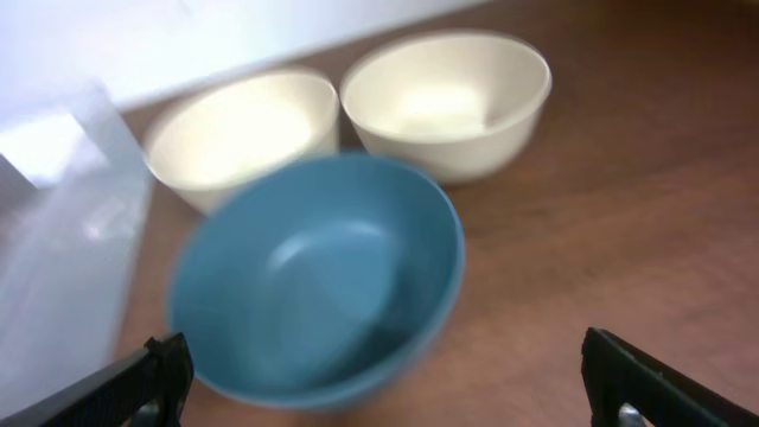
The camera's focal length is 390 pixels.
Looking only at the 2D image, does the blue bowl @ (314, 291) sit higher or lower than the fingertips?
higher
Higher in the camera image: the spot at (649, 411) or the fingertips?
the fingertips
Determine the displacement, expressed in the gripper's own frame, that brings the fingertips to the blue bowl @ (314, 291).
left 0.045 m, down 0.094 m, forward 0.155 m
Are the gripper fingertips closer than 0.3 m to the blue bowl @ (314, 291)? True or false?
true
